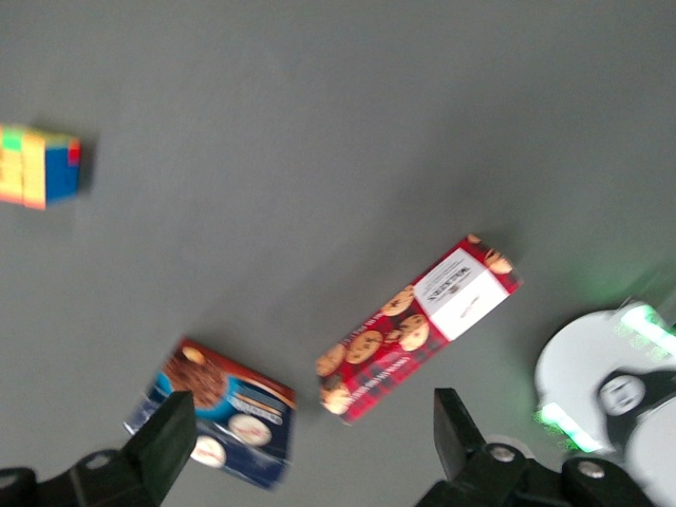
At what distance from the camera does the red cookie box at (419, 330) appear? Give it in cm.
41.1 centimeters
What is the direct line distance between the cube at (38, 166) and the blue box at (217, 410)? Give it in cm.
29.1 centimeters
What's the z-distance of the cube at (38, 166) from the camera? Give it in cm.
37.9 centimeters
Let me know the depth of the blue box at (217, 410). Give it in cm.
42.2 centimeters
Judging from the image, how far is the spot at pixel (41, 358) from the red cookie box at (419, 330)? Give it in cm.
44.8 centimeters
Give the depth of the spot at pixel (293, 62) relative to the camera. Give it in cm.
41.3 centimeters
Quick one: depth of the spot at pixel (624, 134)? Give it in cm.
45.4 centimeters
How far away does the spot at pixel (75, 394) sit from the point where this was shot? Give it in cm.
50.6 centimeters
